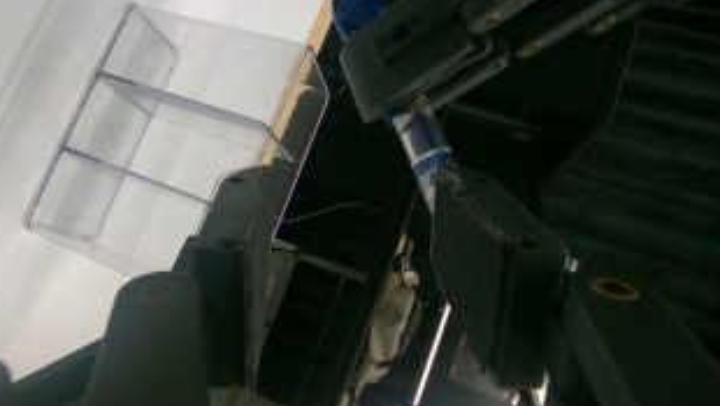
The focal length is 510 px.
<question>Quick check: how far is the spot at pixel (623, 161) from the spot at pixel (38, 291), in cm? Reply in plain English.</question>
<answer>The distance separating the spot at pixel (623, 161) and the spot at pixel (38, 291) is roughly 267.4 centimetres.</answer>
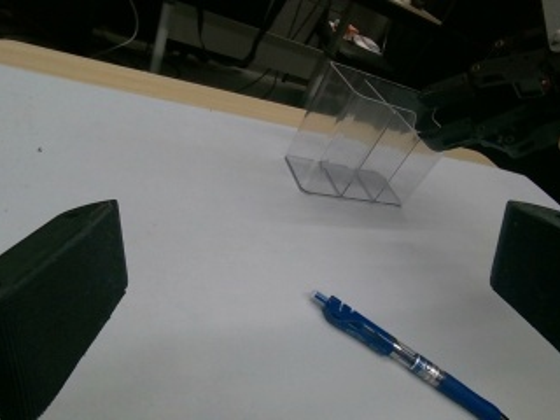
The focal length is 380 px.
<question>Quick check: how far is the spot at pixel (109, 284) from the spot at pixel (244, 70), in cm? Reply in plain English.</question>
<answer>The distance separating the spot at pixel (109, 284) and the spot at pixel (244, 70) is roughly 230.3 centimetres.</answer>
